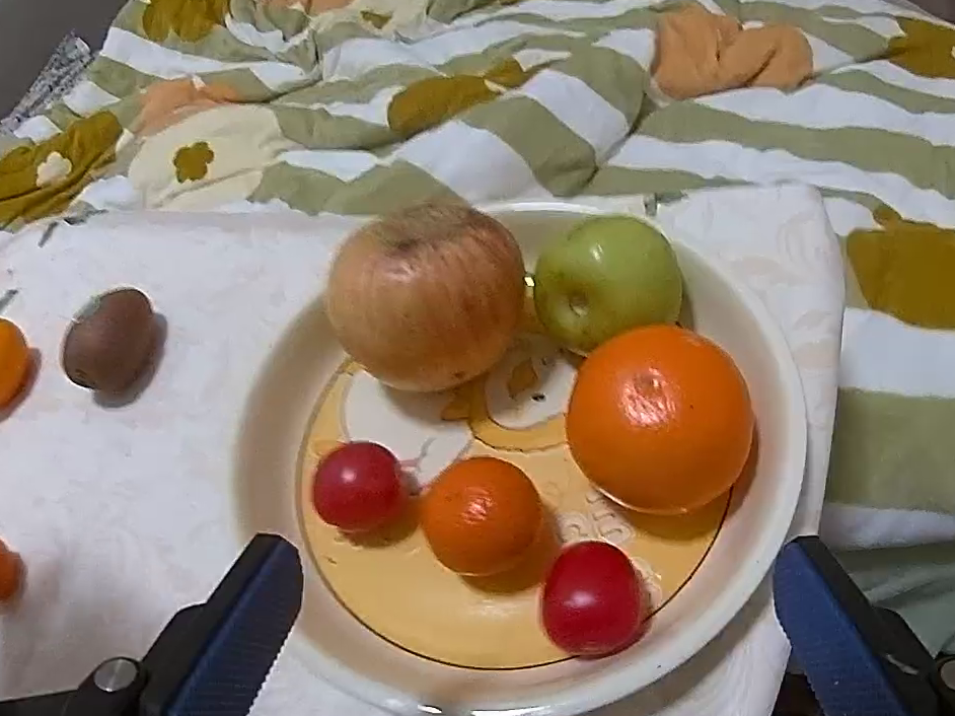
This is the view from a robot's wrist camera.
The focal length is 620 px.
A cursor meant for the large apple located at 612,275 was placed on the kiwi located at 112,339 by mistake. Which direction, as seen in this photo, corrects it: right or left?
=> right
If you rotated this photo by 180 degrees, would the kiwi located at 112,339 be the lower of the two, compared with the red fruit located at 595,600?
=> yes
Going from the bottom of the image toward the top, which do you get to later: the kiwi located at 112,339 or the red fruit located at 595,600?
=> the kiwi
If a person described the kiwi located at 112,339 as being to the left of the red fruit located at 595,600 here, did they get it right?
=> yes
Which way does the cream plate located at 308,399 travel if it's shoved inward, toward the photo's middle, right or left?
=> right
